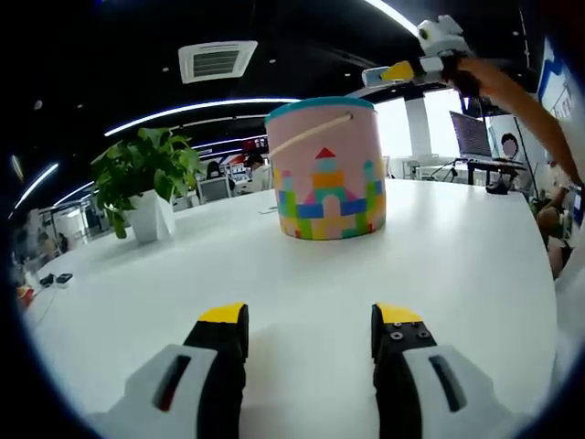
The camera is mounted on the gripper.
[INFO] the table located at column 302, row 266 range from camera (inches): 8.5
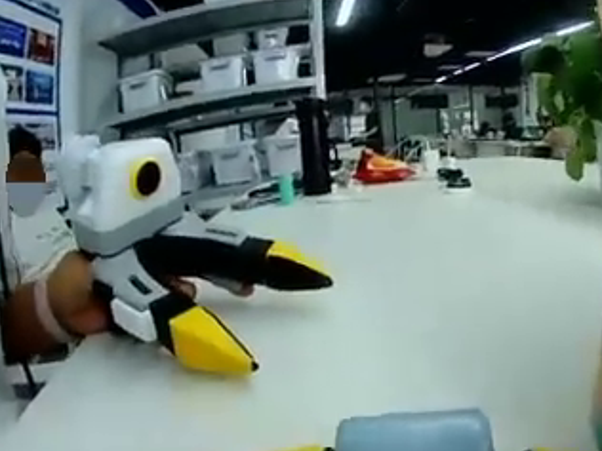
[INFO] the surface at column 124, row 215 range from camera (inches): 9.6
